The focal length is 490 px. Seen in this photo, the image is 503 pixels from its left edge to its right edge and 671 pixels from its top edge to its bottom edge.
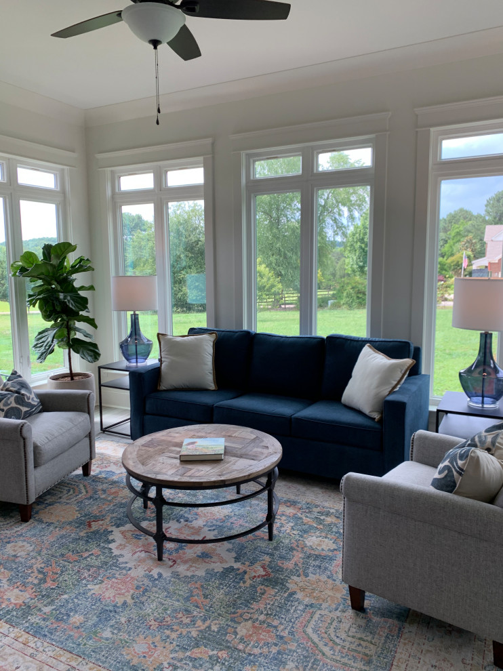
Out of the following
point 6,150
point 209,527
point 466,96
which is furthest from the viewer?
point 6,150

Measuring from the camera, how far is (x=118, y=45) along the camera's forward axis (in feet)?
11.5

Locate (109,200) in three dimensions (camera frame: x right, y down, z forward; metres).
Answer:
(-1.51, -1.44, 5.23)

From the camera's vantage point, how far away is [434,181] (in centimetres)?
380

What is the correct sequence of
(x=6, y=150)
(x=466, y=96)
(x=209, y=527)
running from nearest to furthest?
1. (x=209, y=527)
2. (x=466, y=96)
3. (x=6, y=150)

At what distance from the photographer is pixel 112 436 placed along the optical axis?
4461mm

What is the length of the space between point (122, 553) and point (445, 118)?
11.9ft

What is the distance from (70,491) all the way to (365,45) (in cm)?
375

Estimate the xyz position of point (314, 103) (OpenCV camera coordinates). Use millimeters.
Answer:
(523, -1936, 4105)

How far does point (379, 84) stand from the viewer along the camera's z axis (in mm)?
3848

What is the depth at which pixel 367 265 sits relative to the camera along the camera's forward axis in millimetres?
4113

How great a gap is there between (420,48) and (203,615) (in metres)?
3.85

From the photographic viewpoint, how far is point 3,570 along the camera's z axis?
244 cm

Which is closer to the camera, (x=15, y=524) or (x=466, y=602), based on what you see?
(x=466, y=602)

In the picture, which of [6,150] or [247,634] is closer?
[247,634]

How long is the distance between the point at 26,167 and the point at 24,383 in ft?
7.92

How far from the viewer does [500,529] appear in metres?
1.69

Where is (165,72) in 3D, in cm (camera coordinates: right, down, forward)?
(-72, -217, 407)

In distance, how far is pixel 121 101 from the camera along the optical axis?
188 inches

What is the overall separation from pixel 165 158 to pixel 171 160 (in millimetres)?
65

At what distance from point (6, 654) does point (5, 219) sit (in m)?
3.71

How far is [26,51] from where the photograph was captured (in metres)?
3.63

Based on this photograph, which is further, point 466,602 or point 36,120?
point 36,120
